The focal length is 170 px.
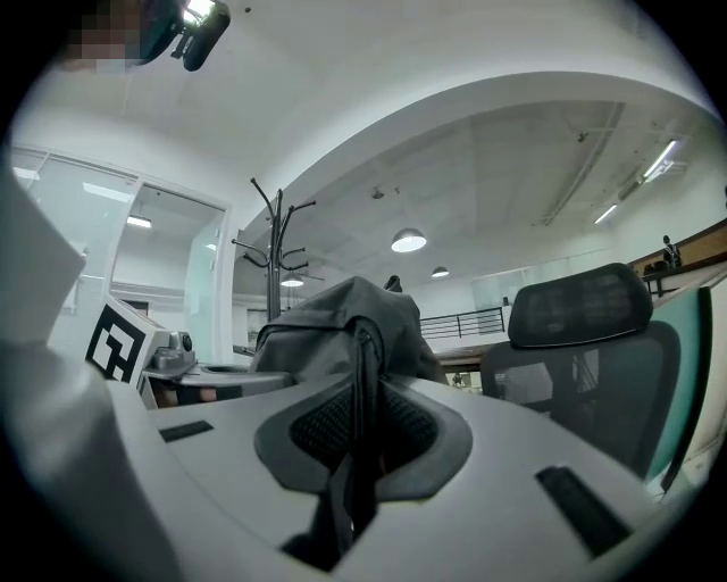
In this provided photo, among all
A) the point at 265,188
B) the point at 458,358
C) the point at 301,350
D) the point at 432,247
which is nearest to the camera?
the point at 301,350

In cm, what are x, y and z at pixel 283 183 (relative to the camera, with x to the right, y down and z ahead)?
(-66.2, -81.3, 113.2)

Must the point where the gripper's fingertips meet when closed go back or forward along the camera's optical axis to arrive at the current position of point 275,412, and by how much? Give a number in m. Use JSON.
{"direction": "back", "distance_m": 0.050}

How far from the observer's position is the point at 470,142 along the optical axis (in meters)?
1.91

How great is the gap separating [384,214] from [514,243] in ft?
13.14

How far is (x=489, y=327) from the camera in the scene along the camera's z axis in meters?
4.77

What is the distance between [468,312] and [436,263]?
1880mm

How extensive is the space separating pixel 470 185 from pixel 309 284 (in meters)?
4.59

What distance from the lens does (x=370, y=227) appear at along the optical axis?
3.77 m

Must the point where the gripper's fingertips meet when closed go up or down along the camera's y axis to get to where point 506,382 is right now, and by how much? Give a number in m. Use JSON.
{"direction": "down", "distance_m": 0.188}

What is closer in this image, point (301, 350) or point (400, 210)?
point (301, 350)

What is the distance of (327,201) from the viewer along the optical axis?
9.481ft

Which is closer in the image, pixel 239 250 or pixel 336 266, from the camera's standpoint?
pixel 239 250

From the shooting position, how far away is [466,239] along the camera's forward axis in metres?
4.36

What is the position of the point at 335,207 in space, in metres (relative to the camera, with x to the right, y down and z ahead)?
(-0.629, -1.536, 3.052)

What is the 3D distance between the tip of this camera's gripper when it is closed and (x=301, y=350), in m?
0.05

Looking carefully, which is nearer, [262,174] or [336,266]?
[262,174]

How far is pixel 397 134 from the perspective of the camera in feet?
2.60

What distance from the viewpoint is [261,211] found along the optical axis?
4.222 ft

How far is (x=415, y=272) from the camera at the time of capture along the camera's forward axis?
540.2cm

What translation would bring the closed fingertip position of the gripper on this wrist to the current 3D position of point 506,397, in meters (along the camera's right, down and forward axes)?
(0.356, 0.224, 0.218)

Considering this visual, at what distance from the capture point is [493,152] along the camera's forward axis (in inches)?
79.33

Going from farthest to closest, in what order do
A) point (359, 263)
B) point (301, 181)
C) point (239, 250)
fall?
1. point (359, 263)
2. point (239, 250)
3. point (301, 181)

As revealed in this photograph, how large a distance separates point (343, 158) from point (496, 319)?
19.421ft

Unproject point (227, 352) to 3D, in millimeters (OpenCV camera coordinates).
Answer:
(-1199, 548, 1172)

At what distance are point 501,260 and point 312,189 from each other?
18.317ft

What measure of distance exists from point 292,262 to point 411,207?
3.39m
